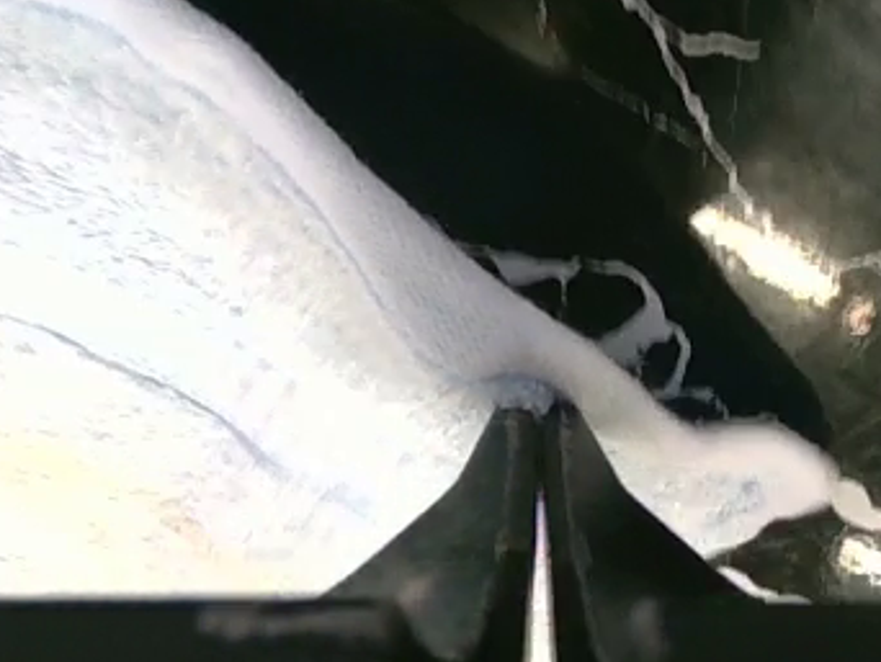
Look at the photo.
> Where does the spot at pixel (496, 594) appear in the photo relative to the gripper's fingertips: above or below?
Below
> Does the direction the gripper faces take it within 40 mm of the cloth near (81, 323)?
No
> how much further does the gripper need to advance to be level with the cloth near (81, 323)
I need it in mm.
31
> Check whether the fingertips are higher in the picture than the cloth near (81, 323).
No
